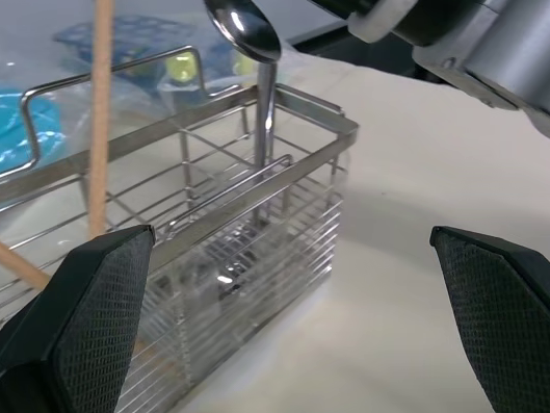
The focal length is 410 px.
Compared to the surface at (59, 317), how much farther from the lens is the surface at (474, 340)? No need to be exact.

3 cm

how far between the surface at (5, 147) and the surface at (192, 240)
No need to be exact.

28 cm

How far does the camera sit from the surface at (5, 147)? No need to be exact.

35 cm

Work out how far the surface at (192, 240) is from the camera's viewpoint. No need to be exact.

17 cm

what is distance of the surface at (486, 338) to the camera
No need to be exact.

8 cm

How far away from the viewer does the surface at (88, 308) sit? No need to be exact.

6 cm

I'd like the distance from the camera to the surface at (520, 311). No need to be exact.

7 cm

